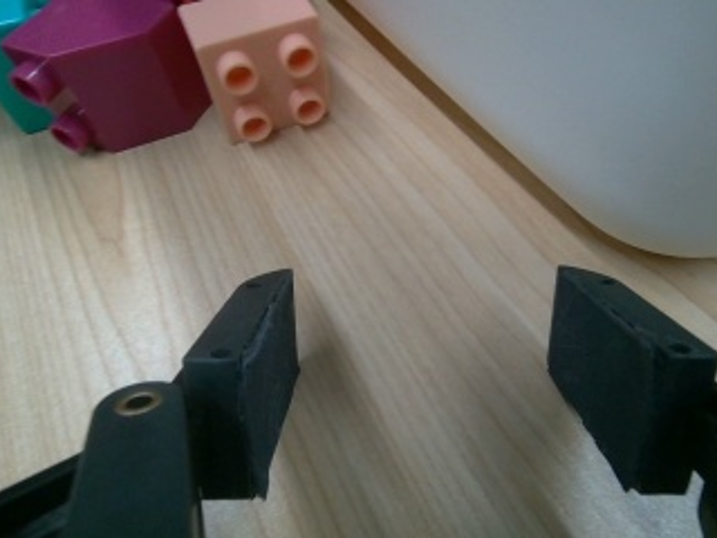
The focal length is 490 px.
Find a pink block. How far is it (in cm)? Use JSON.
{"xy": [256, 39], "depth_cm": 11.8}
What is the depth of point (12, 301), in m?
0.117
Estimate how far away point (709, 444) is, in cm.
6.3
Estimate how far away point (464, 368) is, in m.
0.108
